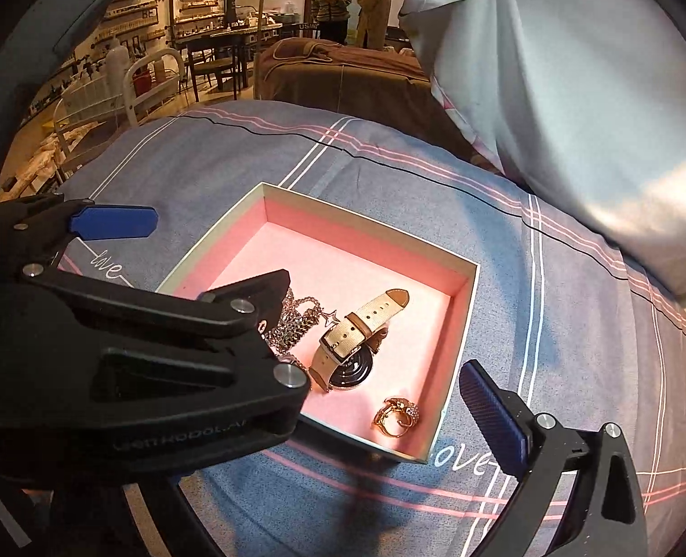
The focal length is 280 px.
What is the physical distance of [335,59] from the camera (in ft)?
2.802

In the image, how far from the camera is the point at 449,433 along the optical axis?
0.547 feet

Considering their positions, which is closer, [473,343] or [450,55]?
[473,343]

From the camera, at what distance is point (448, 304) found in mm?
229

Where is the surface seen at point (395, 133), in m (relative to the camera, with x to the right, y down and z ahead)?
(0.079, -0.222, 0.382)

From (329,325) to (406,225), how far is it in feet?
0.433

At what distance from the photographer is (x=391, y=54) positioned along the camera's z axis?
100.2 cm

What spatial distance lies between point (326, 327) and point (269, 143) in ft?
0.910

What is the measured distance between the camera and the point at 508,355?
201mm

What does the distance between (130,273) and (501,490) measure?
385mm

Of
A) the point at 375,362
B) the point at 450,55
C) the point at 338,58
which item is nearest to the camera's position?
the point at 375,362

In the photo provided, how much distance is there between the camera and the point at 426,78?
84.5 cm

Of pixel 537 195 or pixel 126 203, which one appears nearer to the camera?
pixel 126 203

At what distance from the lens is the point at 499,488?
14.6 centimetres

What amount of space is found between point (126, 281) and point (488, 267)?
0.361 m

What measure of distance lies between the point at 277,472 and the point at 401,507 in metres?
0.086

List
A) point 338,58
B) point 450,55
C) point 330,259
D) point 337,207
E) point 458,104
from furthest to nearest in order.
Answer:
point 338,58 > point 458,104 > point 450,55 > point 330,259 > point 337,207

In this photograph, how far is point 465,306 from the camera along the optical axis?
18.5cm

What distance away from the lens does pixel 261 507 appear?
13.0cm

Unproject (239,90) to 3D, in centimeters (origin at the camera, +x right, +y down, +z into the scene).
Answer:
(-108.7, -196.8, 229.1)

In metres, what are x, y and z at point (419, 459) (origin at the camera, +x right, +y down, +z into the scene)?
(0.039, 0.092, 0.117)

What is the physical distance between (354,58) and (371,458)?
123.2cm

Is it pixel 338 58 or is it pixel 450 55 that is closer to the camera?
pixel 450 55
